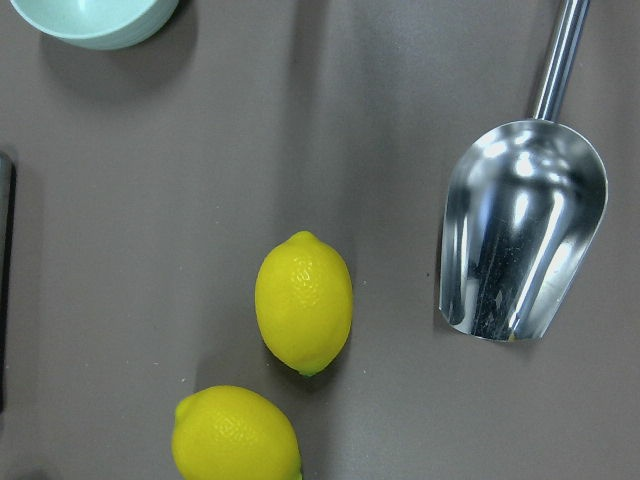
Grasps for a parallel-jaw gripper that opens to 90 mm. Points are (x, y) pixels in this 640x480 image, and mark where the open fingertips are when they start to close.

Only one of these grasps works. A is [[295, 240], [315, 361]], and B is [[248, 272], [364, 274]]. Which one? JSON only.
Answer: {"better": "B", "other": "slips"}

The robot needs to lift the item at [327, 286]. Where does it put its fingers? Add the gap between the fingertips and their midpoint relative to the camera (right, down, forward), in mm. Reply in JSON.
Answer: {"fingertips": [[243, 302], [368, 303]], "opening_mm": 84, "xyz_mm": [-11, 43, 307]}

